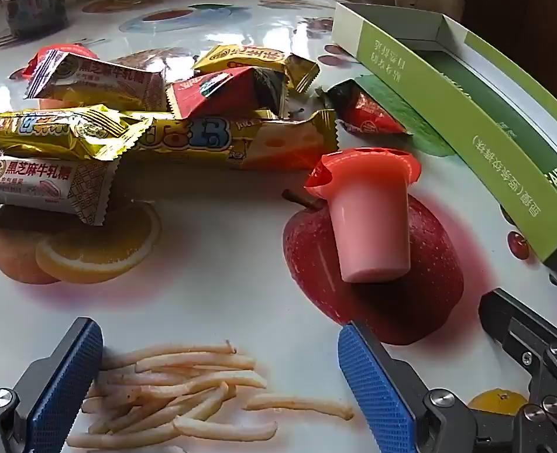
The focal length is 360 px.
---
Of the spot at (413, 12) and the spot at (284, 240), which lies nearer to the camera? the spot at (284, 240)
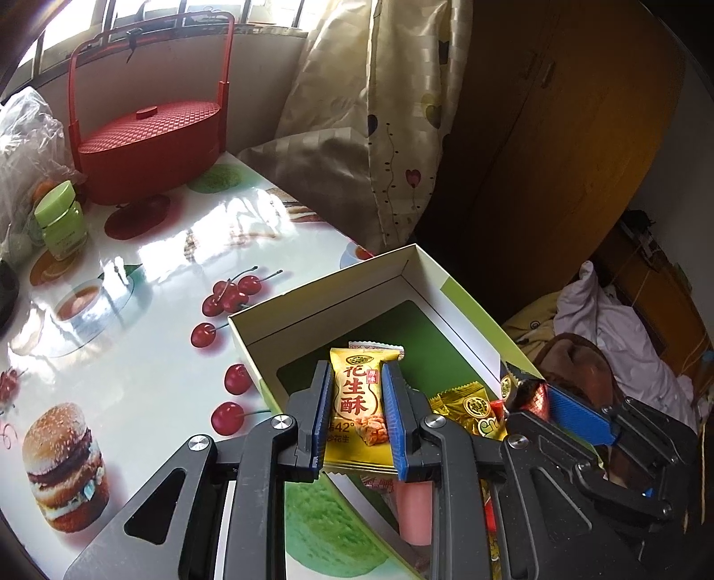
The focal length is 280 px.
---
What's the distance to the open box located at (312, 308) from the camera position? 6.9in
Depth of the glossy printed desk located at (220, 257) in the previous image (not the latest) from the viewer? 5.5in
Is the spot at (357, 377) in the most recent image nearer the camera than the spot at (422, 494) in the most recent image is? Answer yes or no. no
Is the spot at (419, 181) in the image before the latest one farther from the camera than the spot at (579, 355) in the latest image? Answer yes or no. no
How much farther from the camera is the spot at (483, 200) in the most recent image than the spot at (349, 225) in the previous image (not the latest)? 23.4in
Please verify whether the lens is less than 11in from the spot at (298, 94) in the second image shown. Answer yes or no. no
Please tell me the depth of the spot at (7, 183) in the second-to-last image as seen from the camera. 4.8in
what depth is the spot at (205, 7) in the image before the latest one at 12.5in
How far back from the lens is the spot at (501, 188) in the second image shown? 26.4in
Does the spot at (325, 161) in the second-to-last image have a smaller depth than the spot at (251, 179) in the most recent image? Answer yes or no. yes
